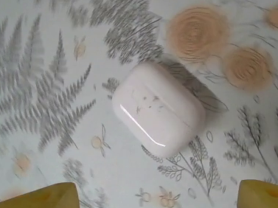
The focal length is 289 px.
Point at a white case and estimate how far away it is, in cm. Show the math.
Position in the image: (159, 108)
Opposite edges: (126, 78), (189, 141)
Size in the image = sqrt((189 - 126)^2 + (141 - 78)^2) = 89 px
True size ≈ 5.7 cm
Distance = focal length * true size / size in the image = 289 * 5.7 / 89 = 18.5 cm
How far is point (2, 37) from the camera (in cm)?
25.9
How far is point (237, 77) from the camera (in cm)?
18.3
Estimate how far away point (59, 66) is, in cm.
23.1
